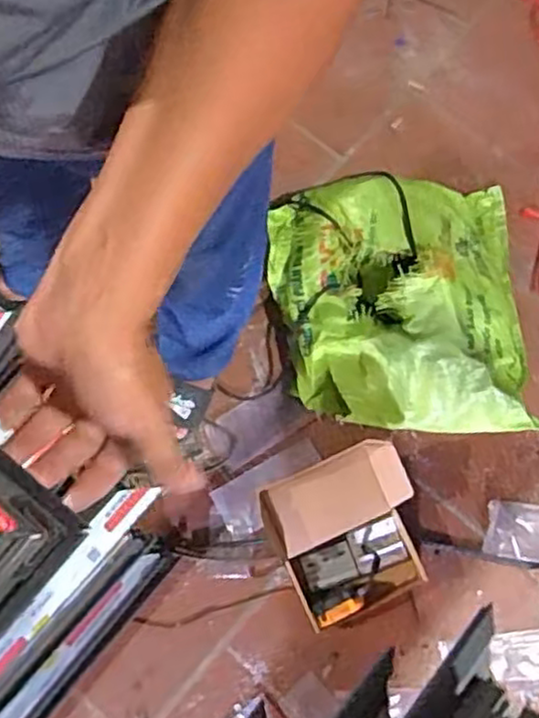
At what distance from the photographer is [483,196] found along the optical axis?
133.1 centimetres

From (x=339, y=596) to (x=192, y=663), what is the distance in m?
0.261

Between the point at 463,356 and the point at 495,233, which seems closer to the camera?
the point at 463,356

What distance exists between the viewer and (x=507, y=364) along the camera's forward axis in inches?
46.40

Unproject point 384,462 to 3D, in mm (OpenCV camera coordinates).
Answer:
(175, 158, 1097)

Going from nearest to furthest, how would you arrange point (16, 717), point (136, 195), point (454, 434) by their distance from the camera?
point (136, 195) < point (16, 717) < point (454, 434)

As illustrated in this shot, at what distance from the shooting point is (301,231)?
1239 millimetres

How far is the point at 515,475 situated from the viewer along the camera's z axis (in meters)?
1.214

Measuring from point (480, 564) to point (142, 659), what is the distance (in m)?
0.567

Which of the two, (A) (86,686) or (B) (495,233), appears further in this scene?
(B) (495,233)

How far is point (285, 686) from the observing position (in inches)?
44.36

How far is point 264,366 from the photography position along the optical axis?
1.257 metres

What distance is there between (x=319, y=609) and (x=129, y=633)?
1.024 ft

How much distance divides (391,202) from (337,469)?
480 mm

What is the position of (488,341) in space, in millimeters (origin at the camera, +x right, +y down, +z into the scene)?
(352, -29, 1154)

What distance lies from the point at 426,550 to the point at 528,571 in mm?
163

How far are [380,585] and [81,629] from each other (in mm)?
467

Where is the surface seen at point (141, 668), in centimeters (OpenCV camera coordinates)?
(-20.2, 48.6, 113.0)

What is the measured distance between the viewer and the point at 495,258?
49.56 inches

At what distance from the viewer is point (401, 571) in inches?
44.44

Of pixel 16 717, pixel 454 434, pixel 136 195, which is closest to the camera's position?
pixel 136 195

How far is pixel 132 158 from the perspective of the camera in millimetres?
361

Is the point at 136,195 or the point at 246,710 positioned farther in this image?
the point at 246,710
